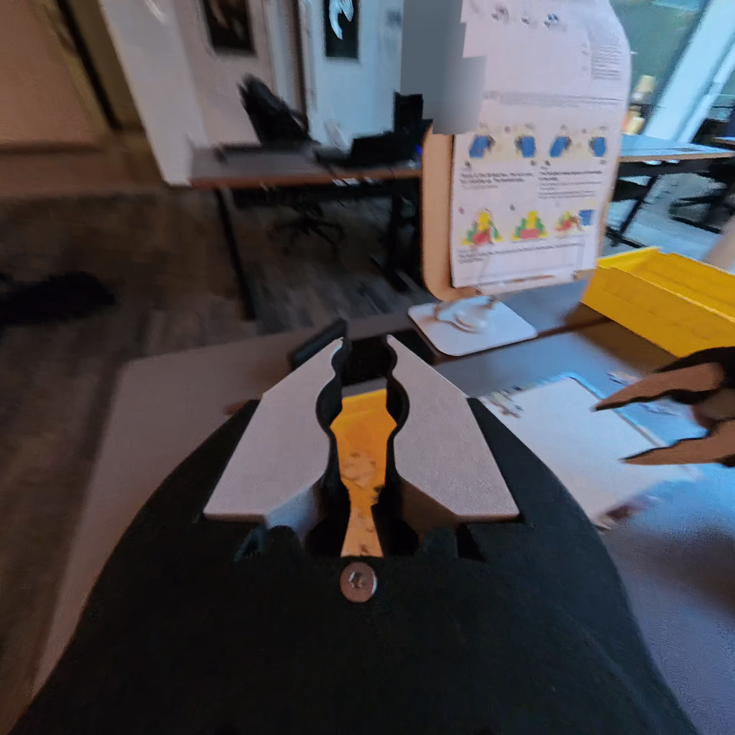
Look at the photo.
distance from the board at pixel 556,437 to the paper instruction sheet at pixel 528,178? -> Going straight from the board at pixel 556,437 to the paper instruction sheet at pixel 528,178 covers 38 centimetres.
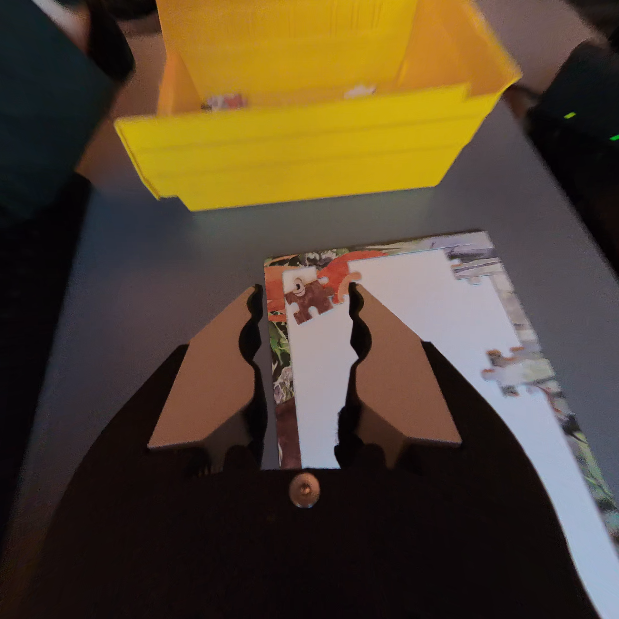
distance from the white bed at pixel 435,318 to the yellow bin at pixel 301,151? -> Going straight from the white bed at pixel 435,318 to the yellow bin at pixel 301,151 covers 18 centimetres.
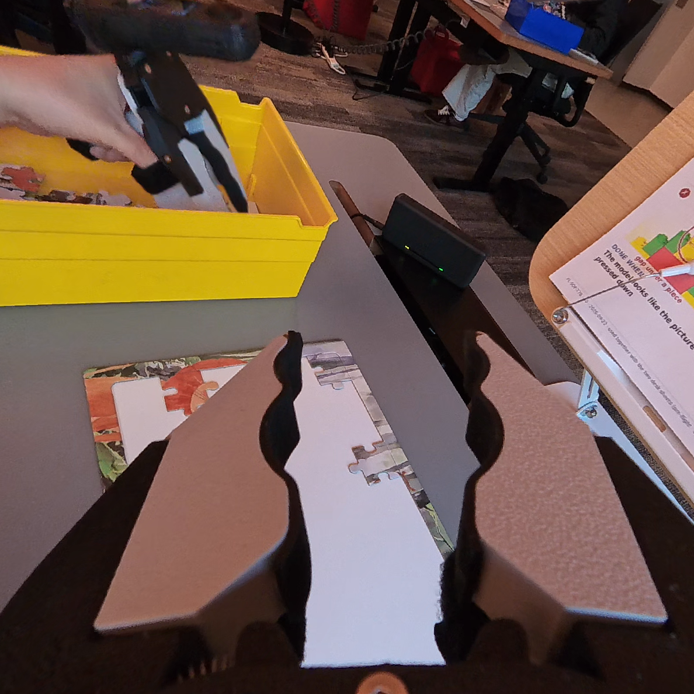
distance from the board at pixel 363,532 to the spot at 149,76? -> Going straight from the board at pixel 363,532 to the spot at 149,76 covers 37 centimetres.
